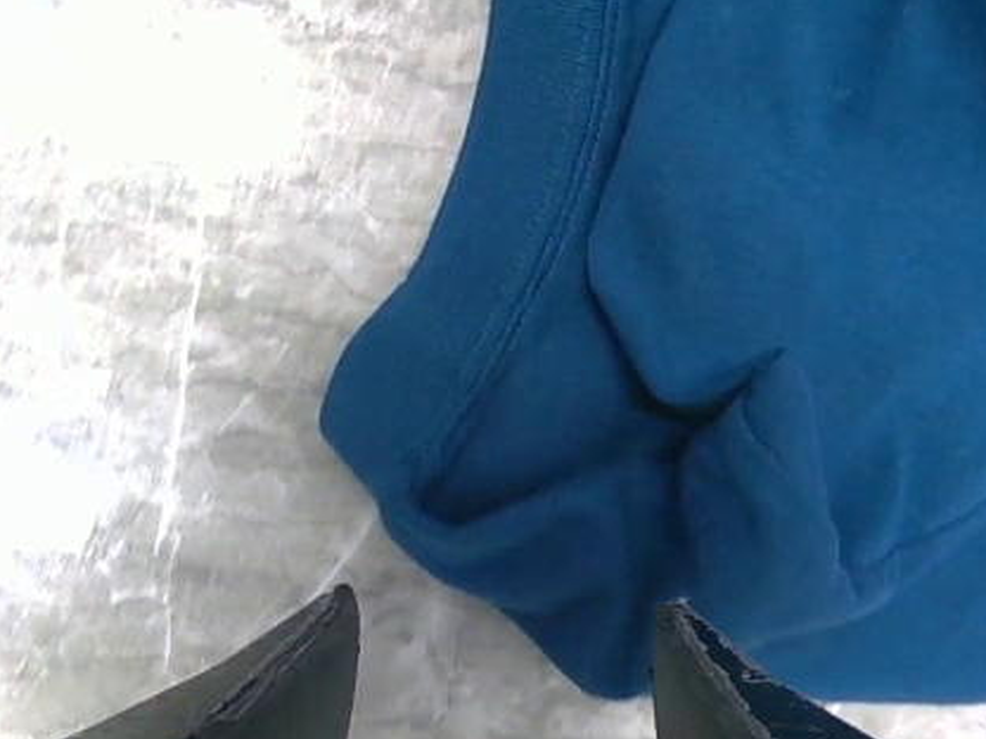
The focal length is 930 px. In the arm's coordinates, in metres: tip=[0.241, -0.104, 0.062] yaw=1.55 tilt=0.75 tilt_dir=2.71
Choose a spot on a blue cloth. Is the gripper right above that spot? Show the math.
Blue cloth: at (844, 311)
Where the gripper would land: (445, 560)
Gap right in the picture ≈ 0.091 m
Gap up in the picture ≈ 0.050 m
Picture right, in the arm's axes = (cos(yaw), sin(yaw)) = (cos(1.55), sin(1.55)) = (0.021, 1.000)
Picture up, in the arm's axes = (-sin(yaw), cos(yaw)) = (-1.000, 0.021)
Move = gap right × picture right + gap up × picture up = 0.091 × (0.021, 1.000) + 0.050 × (-1.000, 0.021) = (-0.048, 0.092) m
Target = tip + move = (0.241, -0.104) + (-0.048, 0.092) = (0.193, -0.012) m
Length of the move = √((-0.048)² + 0.092²) = 0.104 m
Lined up (within 0.02 m)? 0.104 ≥ 0.02, so no
